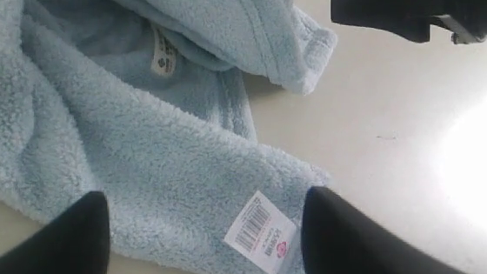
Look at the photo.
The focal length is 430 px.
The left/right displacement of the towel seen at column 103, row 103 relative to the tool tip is 5 centimeters to the left.
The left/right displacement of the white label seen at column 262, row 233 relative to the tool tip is 3 centimeters to the right.
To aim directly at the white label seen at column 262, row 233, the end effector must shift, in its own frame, down.
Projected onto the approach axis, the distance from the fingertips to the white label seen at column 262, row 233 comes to 9 centimeters.
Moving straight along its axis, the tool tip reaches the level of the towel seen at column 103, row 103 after 10 centimeters.
